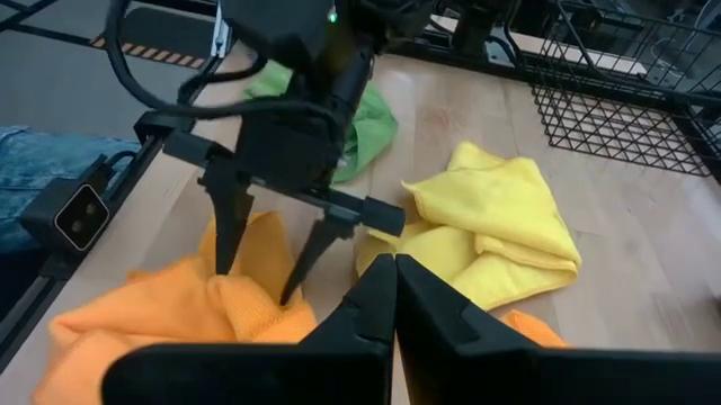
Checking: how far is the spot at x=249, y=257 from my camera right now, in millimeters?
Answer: 294
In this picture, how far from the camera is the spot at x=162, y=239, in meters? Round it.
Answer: 0.32
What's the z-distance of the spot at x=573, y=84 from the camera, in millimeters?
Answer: 606
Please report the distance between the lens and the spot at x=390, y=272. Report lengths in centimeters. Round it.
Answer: 9
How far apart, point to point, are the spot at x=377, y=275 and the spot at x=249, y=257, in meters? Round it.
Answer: 0.23
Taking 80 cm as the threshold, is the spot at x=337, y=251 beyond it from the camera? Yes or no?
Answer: No
